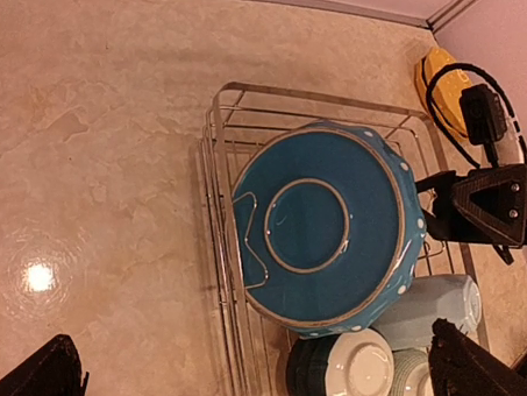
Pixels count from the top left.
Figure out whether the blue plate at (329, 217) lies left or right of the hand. right
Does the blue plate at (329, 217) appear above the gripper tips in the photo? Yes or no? yes
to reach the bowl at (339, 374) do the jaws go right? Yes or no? yes
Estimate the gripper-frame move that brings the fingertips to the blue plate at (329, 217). 6.8 cm right, 10.9 cm down, 21.9 cm forward
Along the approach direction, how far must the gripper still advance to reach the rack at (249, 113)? approx. 41.6 cm
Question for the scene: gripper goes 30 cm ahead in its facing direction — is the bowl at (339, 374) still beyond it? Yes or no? no
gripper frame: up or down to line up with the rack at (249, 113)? down
